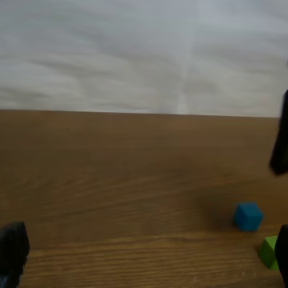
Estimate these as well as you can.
In this picture, how far from the camera is the spot at pixel 154,248? No need to be exact. Reply in plain English.
The camera is separated from the spot at pixel 154,248 by 31 cm.

Which would the camera see as farther away: the spot at pixel 85,122 or the spot at pixel 46,227? Reply in plain English.
Of the spot at pixel 85,122 and the spot at pixel 46,227, the more remote from the camera is the spot at pixel 85,122.

Measure how far the pale wall at 98,48 and the spot at pixel 85,122 are from each other. No need to be exact. Reply in plain English.
The actual distance between the pale wall at 98,48 and the spot at pixel 85,122 is close to 16 cm.

The pale wall at 98,48 vs the blue cube at 249,216: is the first one farther from the camera?
Yes

What's the camera depth reading for the spot at pixel 259,85? No need to be exact. Reply in plain English.
The camera sees the spot at pixel 259,85 at a depth of 69 cm.

